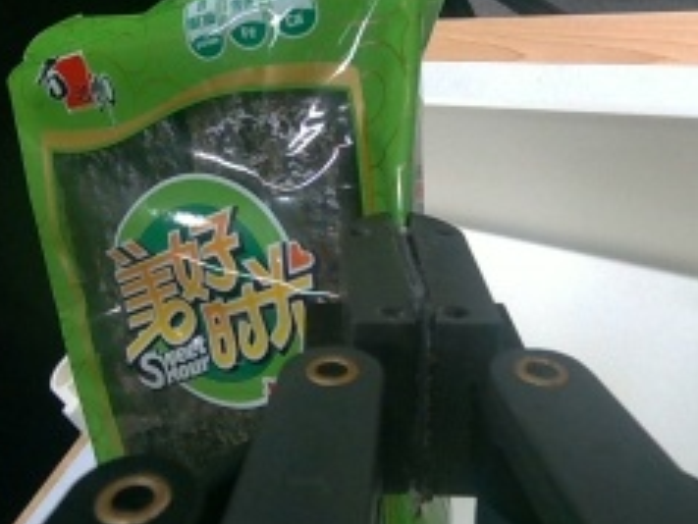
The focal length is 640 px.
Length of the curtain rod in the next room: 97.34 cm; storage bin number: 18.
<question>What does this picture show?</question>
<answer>A dark mechanical gripper with brass-coloured joints is in front of a green food packet with a clear window showing dark contents, with white and wood-edged surfaces to the right.</answer>
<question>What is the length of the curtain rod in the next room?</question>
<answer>The curtain rod in the next room is 97.34 cm long.</answer>
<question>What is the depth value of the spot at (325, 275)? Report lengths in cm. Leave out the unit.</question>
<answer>12.2</answer>
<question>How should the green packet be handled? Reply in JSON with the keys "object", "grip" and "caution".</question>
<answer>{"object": "green packet", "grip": "pinch it gently by an edge", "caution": "avoid squeezing the middle, as the contents could get crushed"}</answer>
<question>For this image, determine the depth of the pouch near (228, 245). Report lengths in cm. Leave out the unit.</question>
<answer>12.6</answer>
